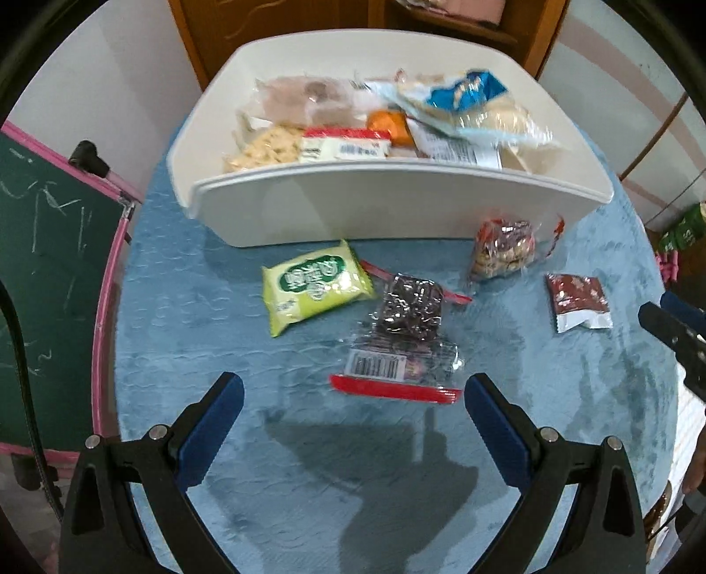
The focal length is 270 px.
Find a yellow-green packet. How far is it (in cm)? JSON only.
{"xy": [317, 281], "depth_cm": 17.4}
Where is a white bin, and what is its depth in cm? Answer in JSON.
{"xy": [391, 198], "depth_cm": 14.2}
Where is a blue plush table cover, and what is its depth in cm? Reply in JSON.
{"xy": [322, 481], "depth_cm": 15.0}
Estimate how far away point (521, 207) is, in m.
0.140
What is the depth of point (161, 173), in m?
0.231
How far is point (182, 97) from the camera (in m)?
0.800
